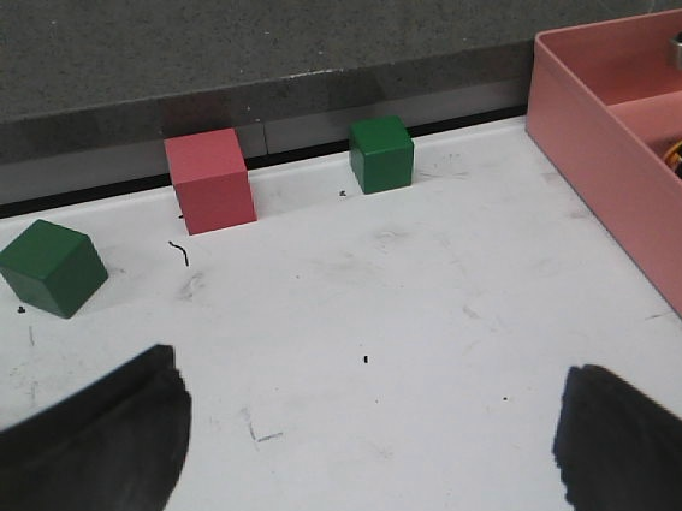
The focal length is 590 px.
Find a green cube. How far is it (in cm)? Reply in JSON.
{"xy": [52, 267], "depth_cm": 42.8}
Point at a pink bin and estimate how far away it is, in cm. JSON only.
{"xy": [594, 111], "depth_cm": 49.5}
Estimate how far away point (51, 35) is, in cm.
54.6
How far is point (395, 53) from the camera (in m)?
0.545
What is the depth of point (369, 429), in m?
0.404
